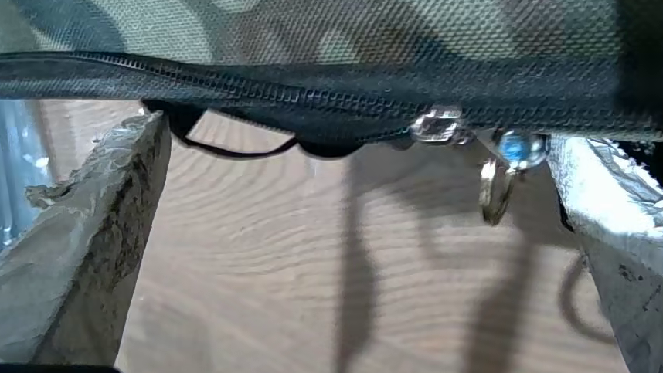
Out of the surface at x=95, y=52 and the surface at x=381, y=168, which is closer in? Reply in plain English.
The surface at x=95, y=52, I think.
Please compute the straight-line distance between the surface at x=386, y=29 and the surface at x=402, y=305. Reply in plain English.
I'd say 23.2 cm.
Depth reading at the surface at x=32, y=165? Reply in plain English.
Somewhere near 48.2 cm.
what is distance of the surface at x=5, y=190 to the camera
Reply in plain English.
Depth: 49.3 cm.
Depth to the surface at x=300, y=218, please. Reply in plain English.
33.0 cm.
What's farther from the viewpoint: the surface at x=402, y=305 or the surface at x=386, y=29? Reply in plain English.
The more distant is the surface at x=402, y=305.
